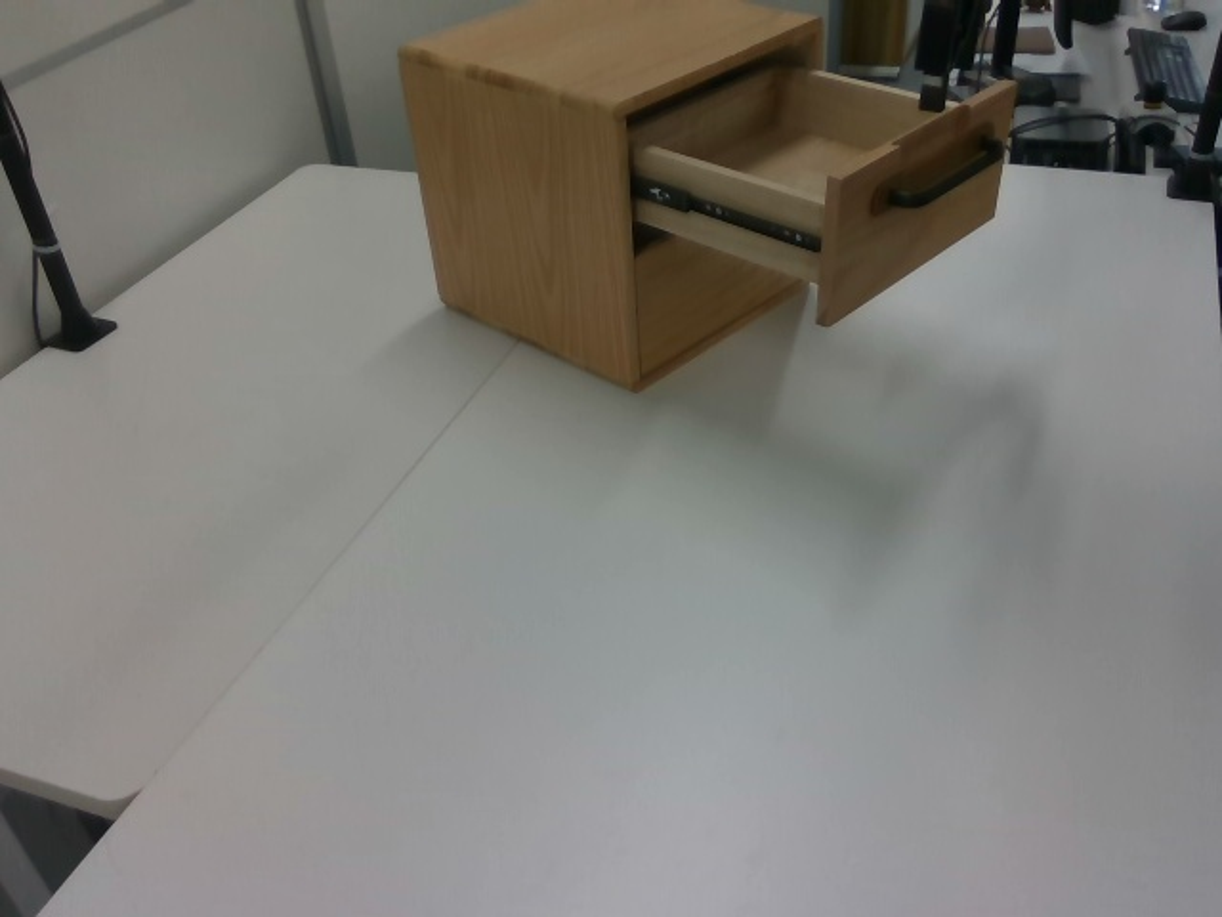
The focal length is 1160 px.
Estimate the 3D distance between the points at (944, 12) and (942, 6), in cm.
0.5
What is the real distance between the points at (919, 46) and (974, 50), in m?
0.127
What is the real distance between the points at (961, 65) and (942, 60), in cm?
13.0
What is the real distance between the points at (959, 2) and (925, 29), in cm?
3.7
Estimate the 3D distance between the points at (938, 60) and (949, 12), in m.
0.039
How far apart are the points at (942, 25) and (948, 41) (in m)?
0.013
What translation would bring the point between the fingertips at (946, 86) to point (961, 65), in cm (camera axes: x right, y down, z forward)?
2.2, -2.8, 2.6
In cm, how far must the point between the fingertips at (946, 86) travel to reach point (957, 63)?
4.4
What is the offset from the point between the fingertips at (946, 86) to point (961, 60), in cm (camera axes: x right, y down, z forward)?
2.1, -3.2, 2.3
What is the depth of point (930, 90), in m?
1.001
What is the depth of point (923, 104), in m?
1.013
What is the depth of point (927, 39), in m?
0.960
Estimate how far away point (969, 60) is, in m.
1.070
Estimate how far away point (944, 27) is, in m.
0.948
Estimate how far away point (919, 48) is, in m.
0.967
